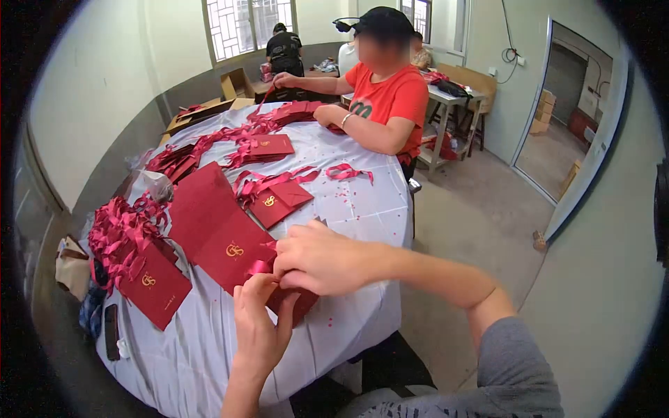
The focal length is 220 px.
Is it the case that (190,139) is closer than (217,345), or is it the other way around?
(217,345)

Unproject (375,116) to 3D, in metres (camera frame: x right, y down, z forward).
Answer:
(0.121, -0.360, 0.748)

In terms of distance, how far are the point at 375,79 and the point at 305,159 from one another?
1.431 feet

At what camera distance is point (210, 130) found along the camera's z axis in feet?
2.986

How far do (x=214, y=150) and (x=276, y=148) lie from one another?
33.4cm

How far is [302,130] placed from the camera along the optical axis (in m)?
0.783

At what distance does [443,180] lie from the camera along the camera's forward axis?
1.777m

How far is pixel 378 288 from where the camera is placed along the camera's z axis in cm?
36.1

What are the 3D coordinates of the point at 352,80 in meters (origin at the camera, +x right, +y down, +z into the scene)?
(0.041, -0.596, 0.841)

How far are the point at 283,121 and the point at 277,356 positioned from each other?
2.780 feet

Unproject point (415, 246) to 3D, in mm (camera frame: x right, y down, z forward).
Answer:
(427, 208, 1228)

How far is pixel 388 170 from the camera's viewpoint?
1.948 ft

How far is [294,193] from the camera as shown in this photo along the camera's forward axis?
1.720 ft

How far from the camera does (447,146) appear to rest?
2052mm

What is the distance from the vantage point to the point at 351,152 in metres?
0.657

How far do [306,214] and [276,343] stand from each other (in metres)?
0.325

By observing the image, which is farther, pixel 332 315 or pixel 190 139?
pixel 190 139

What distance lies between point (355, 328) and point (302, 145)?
0.582 m

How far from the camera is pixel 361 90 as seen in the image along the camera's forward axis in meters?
0.794

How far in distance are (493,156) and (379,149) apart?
266.7 cm
